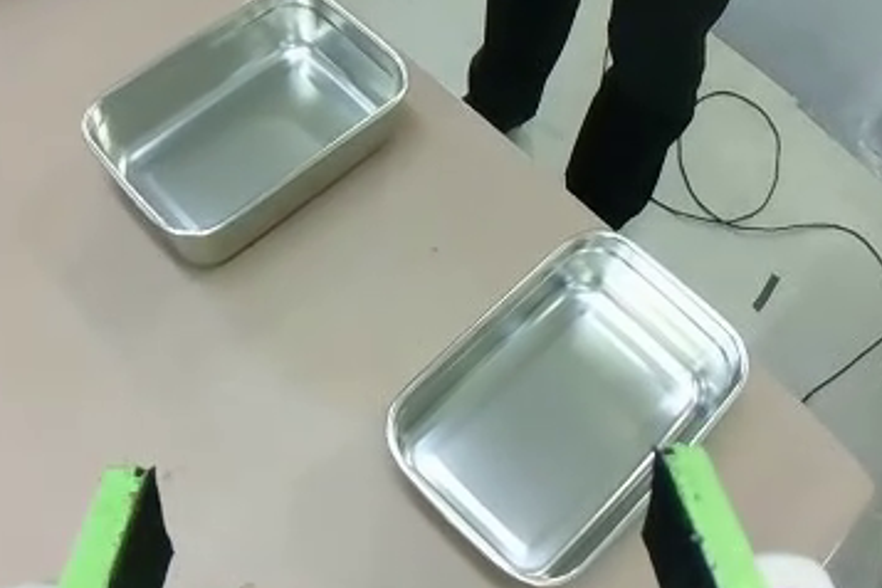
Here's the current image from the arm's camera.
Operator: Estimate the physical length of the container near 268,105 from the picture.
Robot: It measures roughly 18.9 centimeters.
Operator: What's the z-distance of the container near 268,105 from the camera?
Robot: That's 60.3 centimeters.
